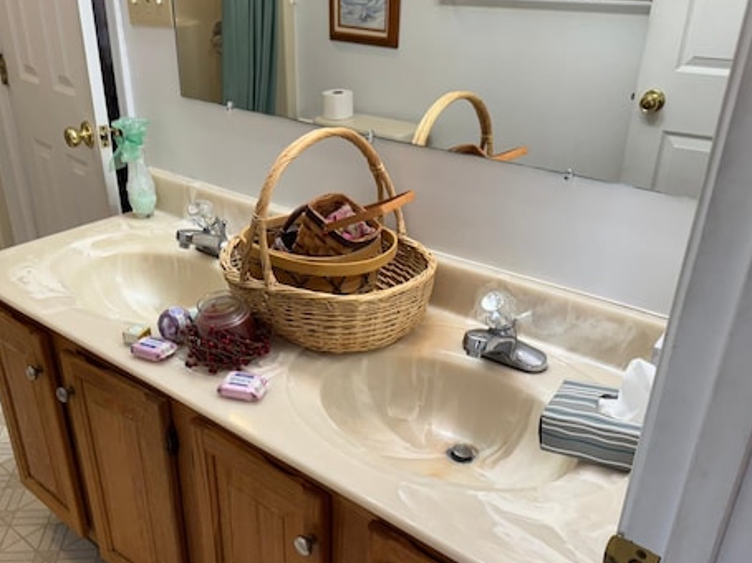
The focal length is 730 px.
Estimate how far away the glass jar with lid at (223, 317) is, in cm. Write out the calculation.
Edge pixels: (193, 320), (253, 320)
Real size ~ 9.3 cm
Size in the image = 253 - 193 = 60 px
Depth = focal length * real size / size in the image = 730 * 9.3 / 60 = 113.2 cm
